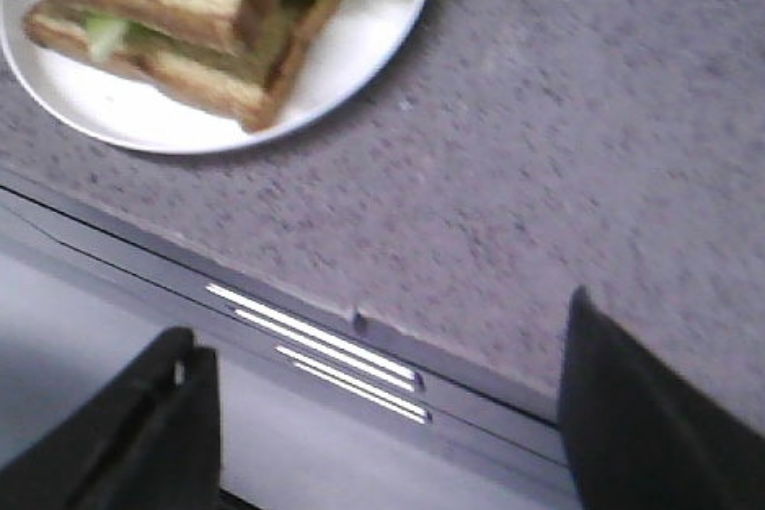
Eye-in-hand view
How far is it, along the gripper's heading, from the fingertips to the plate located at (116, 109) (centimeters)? 21.6cm
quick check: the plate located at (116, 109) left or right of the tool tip left
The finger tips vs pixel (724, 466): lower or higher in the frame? higher
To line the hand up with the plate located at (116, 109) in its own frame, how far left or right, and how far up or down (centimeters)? left 10.8cm / down 2.5cm
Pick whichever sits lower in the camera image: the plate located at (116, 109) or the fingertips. the fingertips
